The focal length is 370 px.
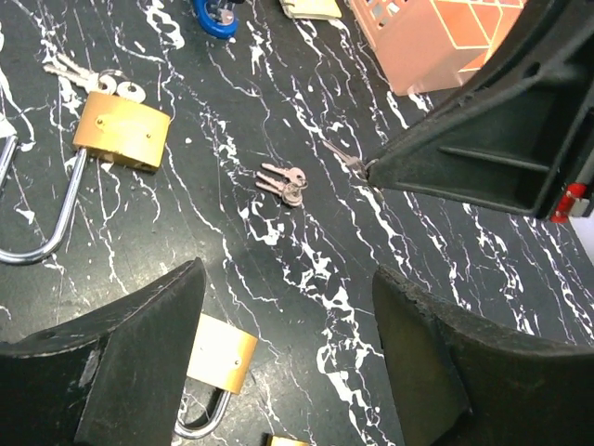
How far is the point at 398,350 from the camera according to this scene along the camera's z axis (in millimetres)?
110

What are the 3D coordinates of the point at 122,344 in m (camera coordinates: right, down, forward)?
(-0.037, 0.026, 0.079)

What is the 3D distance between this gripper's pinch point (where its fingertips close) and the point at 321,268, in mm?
174

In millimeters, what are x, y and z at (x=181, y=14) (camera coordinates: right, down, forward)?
(-99, -191, 327)

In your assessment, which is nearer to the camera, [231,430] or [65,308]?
[65,308]

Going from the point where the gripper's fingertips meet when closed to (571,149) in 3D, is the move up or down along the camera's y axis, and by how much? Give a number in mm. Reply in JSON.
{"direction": "up", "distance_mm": 52}

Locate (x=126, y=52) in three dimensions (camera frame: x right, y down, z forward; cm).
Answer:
(-13.1, -13.9, 28.9)

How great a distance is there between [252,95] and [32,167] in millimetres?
189

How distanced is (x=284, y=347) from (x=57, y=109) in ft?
0.779

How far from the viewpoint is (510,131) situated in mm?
167

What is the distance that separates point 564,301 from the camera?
19.95 inches

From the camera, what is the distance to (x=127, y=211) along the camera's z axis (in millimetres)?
253

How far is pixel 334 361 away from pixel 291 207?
0.135 meters

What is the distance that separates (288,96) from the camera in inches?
14.26

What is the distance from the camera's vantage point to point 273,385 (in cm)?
26.7

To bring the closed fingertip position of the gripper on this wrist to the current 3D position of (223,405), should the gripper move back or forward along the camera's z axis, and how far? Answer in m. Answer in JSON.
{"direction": "forward", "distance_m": 0.087}

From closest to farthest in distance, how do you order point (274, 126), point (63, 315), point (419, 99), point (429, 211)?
point (63, 315) < point (274, 126) < point (429, 211) < point (419, 99)

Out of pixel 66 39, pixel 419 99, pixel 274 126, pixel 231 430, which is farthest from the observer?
pixel 419 99

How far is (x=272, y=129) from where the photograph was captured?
339mm

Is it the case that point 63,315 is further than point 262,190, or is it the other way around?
point 262,190

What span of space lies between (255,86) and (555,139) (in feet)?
0.842

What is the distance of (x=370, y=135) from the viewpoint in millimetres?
407

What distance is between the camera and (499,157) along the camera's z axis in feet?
0.554

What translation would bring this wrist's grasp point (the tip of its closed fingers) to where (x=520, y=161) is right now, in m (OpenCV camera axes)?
(0.109, -0.049, 0.019)

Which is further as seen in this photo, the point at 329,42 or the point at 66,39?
the point at 329,42

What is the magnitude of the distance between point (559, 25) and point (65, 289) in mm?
287

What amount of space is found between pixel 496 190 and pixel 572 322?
0.454 metres
